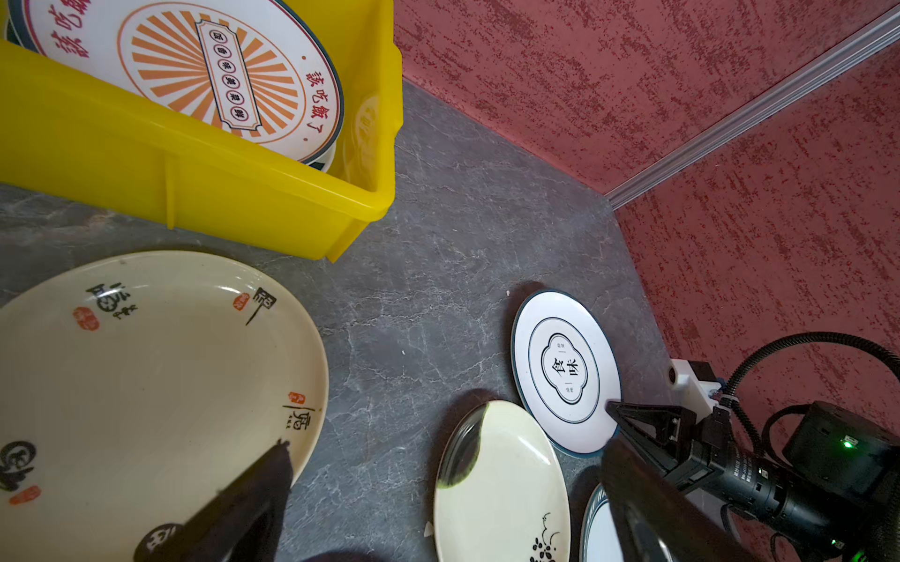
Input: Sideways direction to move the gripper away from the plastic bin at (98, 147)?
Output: right
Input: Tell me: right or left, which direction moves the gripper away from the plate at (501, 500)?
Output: left
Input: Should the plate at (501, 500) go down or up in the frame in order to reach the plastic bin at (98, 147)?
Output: up
